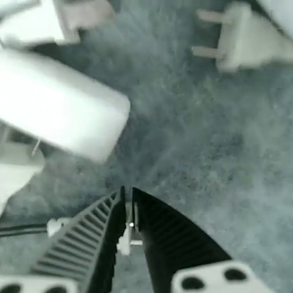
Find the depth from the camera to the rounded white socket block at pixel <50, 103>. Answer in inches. 3.7
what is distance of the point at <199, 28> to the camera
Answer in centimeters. 11.1
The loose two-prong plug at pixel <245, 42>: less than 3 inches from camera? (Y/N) N
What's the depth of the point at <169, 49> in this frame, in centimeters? 11.3
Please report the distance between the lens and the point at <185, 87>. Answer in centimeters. 11.8
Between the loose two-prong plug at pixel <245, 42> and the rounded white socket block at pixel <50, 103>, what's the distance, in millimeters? 73
